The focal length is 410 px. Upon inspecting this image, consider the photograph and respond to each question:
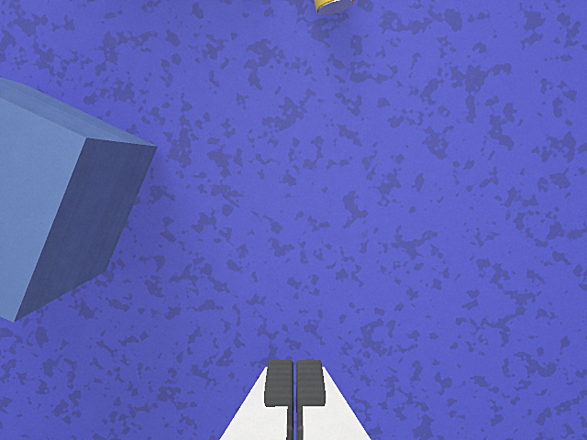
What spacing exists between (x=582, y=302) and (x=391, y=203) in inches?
2.65

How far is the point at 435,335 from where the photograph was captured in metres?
0.13

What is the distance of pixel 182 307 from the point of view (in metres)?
0.13

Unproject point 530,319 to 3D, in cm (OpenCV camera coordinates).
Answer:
(7.3, 3.1, 12.9)

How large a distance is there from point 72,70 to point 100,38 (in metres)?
0.01

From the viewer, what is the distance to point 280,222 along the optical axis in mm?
125

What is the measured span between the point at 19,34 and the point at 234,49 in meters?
0.06

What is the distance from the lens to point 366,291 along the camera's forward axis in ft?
0.42

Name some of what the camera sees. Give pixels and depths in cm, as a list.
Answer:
- block [60,195]: 8.3 cm

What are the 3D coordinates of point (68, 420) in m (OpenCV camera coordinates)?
(-0.073, 0.065, 0.135)

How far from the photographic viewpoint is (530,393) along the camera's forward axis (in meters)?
0.13

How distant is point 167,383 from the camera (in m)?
0.13

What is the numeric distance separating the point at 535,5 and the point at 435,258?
0.251 ft

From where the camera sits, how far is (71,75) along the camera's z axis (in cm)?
12.0

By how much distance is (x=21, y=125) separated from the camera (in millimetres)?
81
